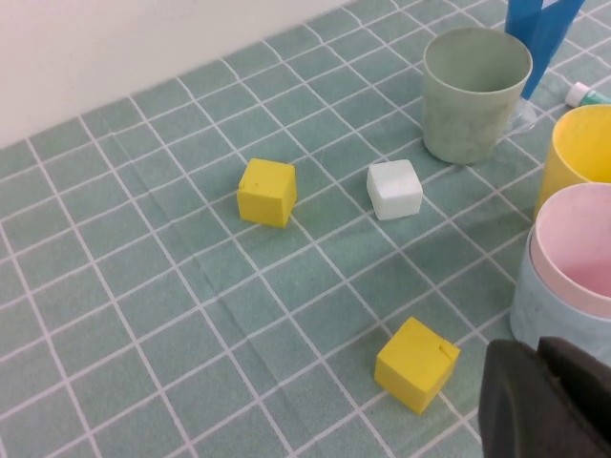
The yellow cube seen at (417, 363) appears at a camera distance of 34 centimeters.
From the look of it, pixel (328, 234) is 45 centimeters from the camera.
The Euclidean distance from pixel (565, 366) to the yellow cube seen at (417, 363) measures 24 centimeters.
The distance between the camera and pixel (73, 382) comes out to 38 centimeters.
The depth of pixel (191, 366) is 38 centimeters.
In camera coordinates, pixel (521, 325) has a depth of 36 centimeters.
